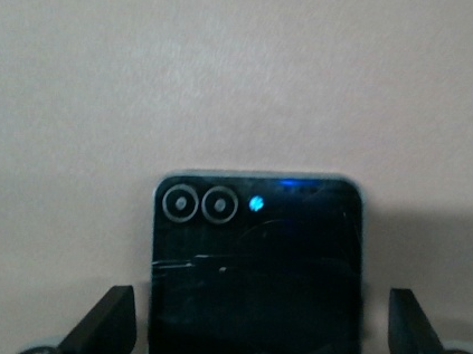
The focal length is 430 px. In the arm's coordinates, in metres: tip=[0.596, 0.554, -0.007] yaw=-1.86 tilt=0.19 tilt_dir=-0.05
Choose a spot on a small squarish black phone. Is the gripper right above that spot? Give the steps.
Small squarish black phone: at (255, 292)
Going straight down, the gripper lands at: (266, 299)
Gap right in the picture ≈ -0.002 m
Gap up in the picture ≈ 0.007 m
Picture right, in the arm's axes = (cos(yaw), sin(yaw)) = (cos(-1.86), sin(-1.86)) = (-0.285, -0.958)
Picture up, in the arm's axes = (-sin(yaw), cos(yaw)) = (0.958, -0.285)
Move = gap right × picture right + gap up × picture up = -0.002 × (-0.285, -0.958) + 0.007 × (0.958, -0.285) = (0.007, 0.000) m
Goal = tip + move = (0.596, 0.554) + (0.007, 0.000) = (0.603, 0.554) m
Distance to move = √(0.007² + 0.000²) = 0.007 m
Lined up (within 0.02 m)? 0.007 < 0.02, so yes
